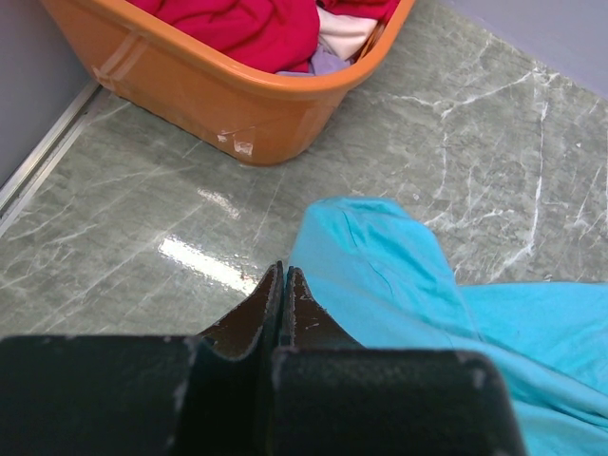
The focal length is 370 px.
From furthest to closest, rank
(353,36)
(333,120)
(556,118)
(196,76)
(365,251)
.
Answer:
(556,118) > (333,120) > (353,36) > (365,251) > (196,76)

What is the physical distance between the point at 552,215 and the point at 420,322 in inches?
9.81

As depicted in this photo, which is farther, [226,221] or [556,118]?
[556,118]

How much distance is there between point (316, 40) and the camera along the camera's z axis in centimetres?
31.9

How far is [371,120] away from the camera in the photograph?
415 mm

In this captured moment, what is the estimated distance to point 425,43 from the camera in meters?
0.459

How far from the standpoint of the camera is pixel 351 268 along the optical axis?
309 millimetres

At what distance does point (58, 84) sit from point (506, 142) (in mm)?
485

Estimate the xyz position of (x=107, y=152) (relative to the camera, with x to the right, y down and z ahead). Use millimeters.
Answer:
(-183, -73, 346)

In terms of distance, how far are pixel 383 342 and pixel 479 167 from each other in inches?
9.94

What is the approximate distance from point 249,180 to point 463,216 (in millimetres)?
236

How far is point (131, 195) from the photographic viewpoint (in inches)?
13.44

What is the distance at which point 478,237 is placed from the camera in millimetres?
406

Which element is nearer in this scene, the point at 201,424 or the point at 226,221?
the point at 201,424

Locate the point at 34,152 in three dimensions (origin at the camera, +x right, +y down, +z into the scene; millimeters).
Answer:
(-246, -71, 337)

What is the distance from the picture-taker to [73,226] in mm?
324

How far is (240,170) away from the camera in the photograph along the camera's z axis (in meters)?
0.369

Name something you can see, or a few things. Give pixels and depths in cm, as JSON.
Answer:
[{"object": "magenta cloth", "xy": [248, 28], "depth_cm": 29.3}, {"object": "teal cloth", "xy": [399, 275], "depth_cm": 32.2}]
